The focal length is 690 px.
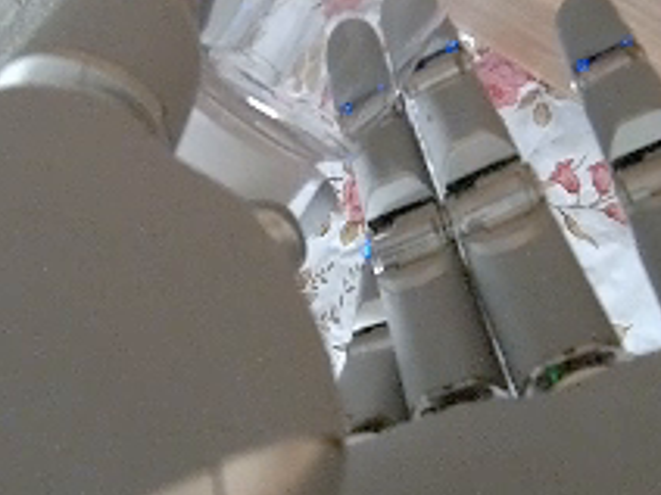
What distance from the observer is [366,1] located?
12.8 cm

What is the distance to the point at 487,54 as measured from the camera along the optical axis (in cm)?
63.9

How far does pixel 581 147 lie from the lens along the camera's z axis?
56.9 cm

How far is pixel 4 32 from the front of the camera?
75.9 centimetres

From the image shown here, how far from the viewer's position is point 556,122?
588 millimetres

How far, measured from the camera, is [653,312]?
1.693 feet
